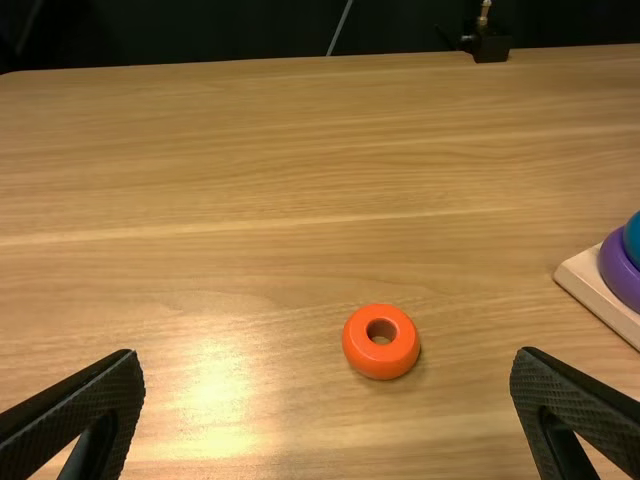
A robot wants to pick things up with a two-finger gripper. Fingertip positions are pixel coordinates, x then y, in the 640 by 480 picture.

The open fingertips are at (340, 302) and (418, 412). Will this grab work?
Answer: Yes

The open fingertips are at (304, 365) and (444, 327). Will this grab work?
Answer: Yes

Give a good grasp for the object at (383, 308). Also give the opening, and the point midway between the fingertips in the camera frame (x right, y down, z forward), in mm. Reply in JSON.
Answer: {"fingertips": [[323, 337], [437, 361]], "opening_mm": 65, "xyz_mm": [32, 63, 223]}

